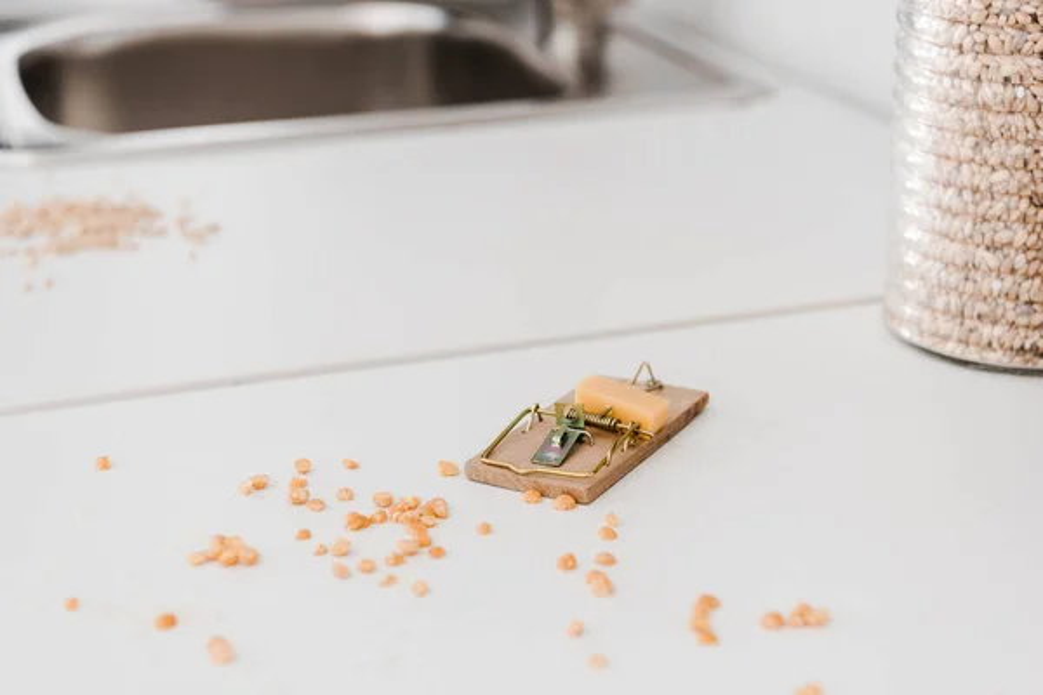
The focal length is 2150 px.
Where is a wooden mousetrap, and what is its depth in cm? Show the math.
Pixel: (586, 436)
Edges: (470, 478), (706, 393)
Apparent size = sqrt((706 - 470)^2 + (478 - 393)^2) = 251 px
True size: about 9.1 cm
Distance = focal length * true size / apparent size = 2150 * 9.1 / 251 = 77.9 cm
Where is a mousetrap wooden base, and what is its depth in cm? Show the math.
Pixel: (583, 452)
Edges: (470, 478), (708, 402)
Apparent size = sqrt((708 - 470)^2 + (478 - 402)^2) = 250 px
True size: about 8.9 cm
Distance = focal length * true size / apparent size = 2150 * 8.9 / 250 = 76.5 cm
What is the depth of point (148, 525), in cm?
73.9
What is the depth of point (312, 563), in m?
0.717
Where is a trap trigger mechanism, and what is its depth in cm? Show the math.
Pixel: (564, 435)
Edges: (543, 464), (581, 403)
Apparent size = sqrt((581 - 543)^2 + (464 - 403)^2) = 72 px
True size: about 2.6 cm
Distance = focal length * true size / apparent size = 2150 * 2.6 / 72 = 77.6 cm
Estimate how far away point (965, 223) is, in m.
0.816
